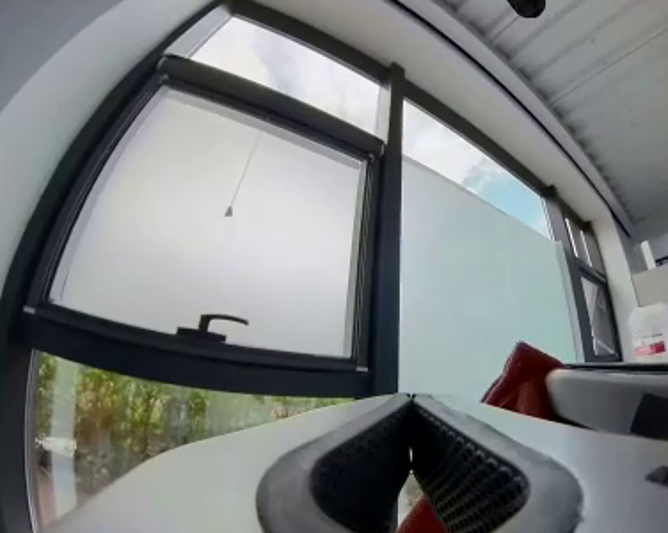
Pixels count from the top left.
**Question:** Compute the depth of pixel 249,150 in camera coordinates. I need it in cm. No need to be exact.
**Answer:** 85 centimetres.

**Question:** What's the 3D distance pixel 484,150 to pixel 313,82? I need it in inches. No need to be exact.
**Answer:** 46 inches.

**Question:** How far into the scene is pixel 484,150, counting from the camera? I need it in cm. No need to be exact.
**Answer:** 152 centimetres.

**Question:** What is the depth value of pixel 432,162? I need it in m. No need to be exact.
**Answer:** 1.27 metres.

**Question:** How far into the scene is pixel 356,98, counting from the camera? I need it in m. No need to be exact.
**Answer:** 1.18 metres.

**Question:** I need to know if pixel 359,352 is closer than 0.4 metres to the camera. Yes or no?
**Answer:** No.

